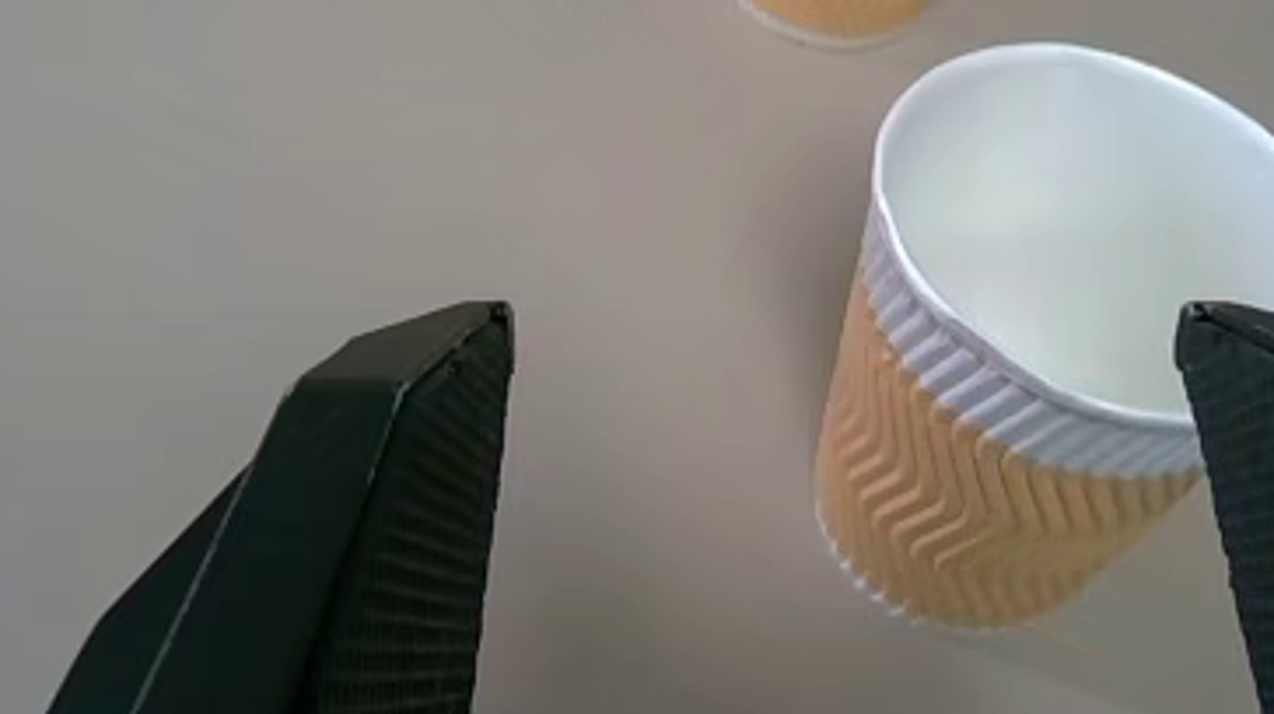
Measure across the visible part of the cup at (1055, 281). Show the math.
Actual size ≈ 9.4 cm
Opposite edges: (821, 521), (1227, 105)
Size in pixels = √((1227 − 821)² + (521 − 105)²) = 581 px
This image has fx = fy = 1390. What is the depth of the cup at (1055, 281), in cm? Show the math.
Distance from the camera = focal length × actual size / size in pixels = 1390 × 9.4 / 581 = 22.5 cm
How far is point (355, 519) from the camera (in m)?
0.07
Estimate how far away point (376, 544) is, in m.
0.07
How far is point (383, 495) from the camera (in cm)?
7.3
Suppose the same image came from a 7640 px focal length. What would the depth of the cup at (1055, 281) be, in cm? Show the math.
Distance from the camera = focal length × actual size / size in pixels = 7640 × 9.4 / 581 = 123.6 cm
